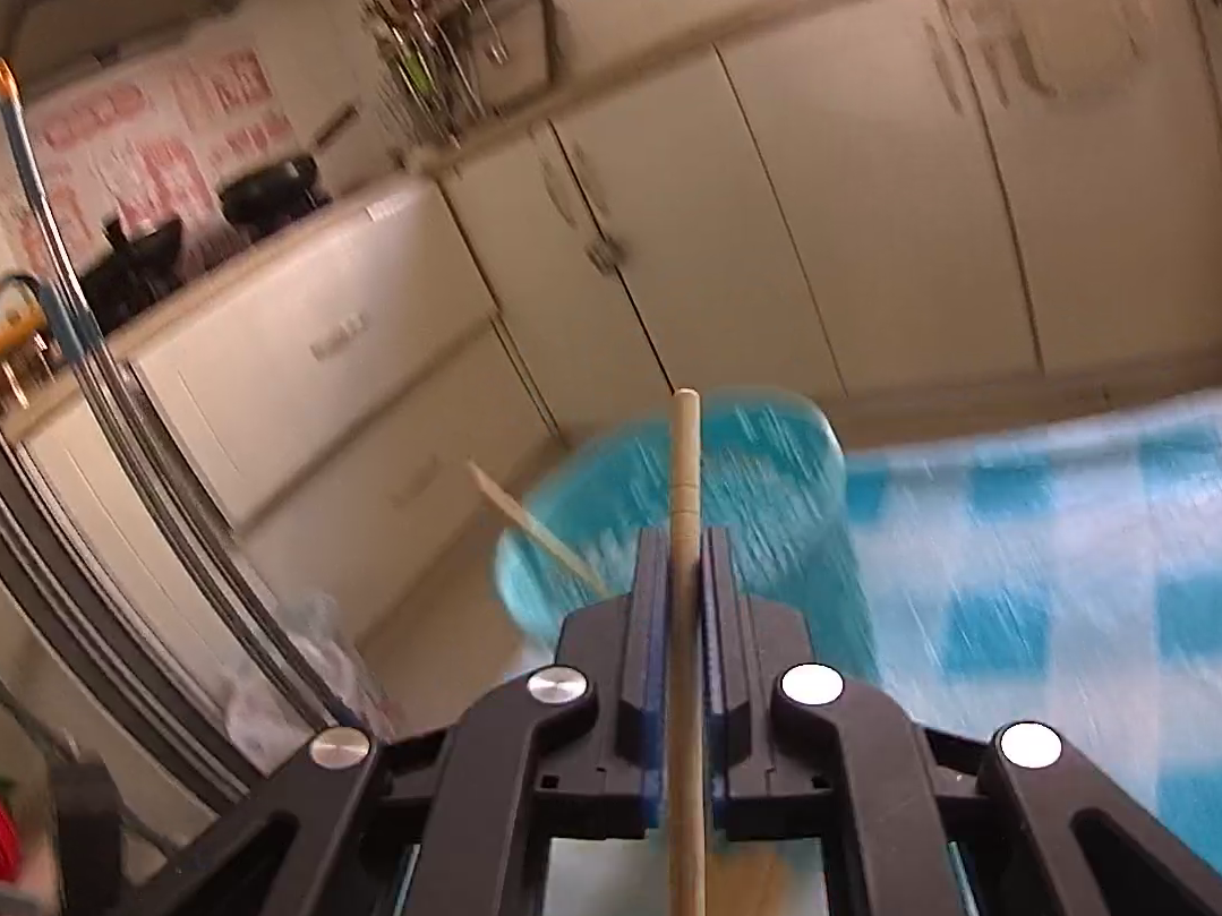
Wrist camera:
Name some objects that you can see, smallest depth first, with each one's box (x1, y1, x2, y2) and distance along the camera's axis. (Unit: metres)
1. teal plastic basket: [495, 393, 878, 680]; 0.290 m
2. clear plastic bag: [224, 592, 395, 773]; 0.686 m
3. metal cooking pot: [103, 215, 183, 276]; 1.043 m
4. black frying pan: [219, 154, 318, 226]; 1.298 m

